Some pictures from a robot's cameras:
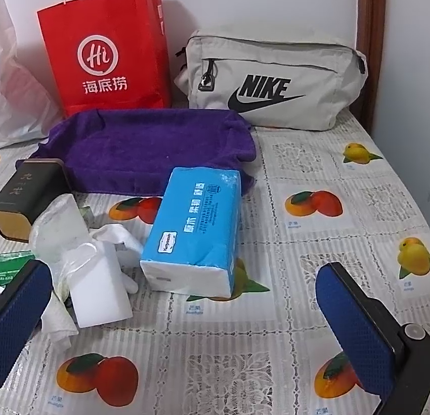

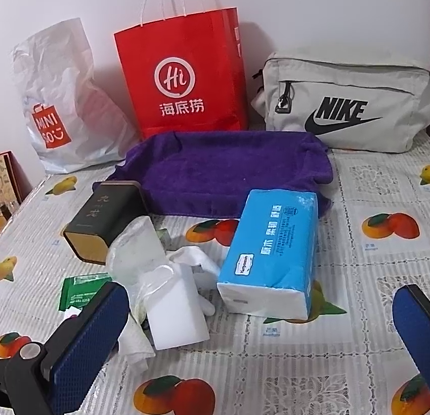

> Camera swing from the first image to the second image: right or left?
Left.
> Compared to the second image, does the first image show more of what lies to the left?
No.
